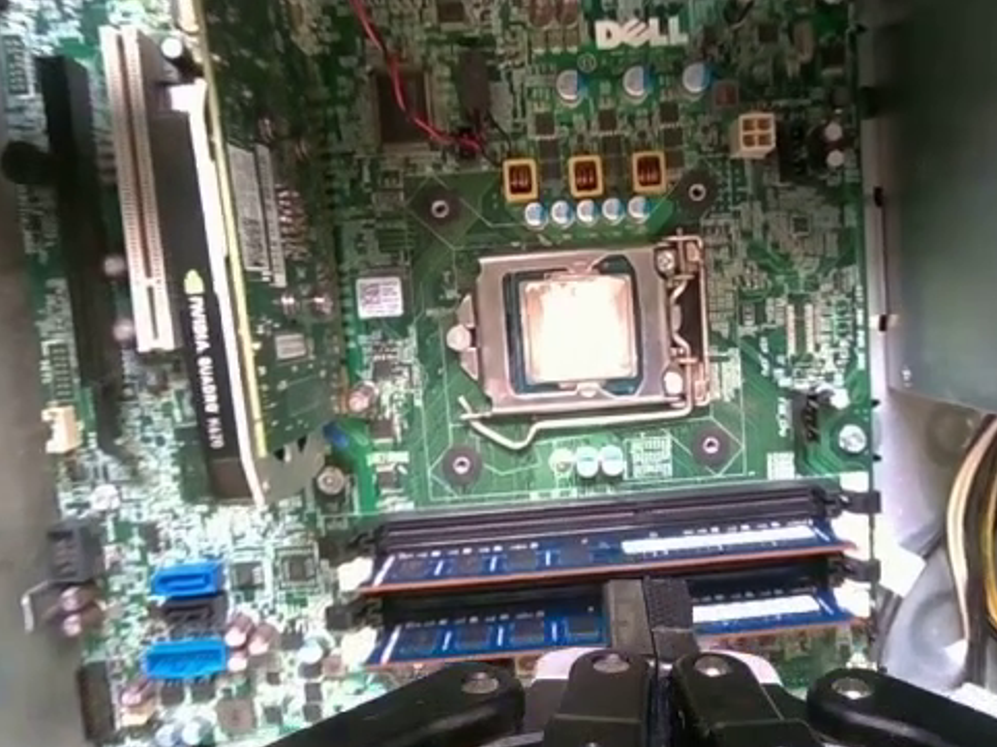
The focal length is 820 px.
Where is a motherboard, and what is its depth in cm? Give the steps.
Pixel: (456, 230)
Edges: (37, 329), (862, 266)
Apparent size = √((862 - 37)² + (329 - 266)²) = 827 px
Actual size ≈ 24.3 cm
Distance from the camera = focal length × actual size / apparent size = 820 × 24.3 / 827 = 24.1 cm
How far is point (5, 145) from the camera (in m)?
0.225
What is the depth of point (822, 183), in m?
0.241
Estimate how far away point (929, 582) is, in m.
0.266
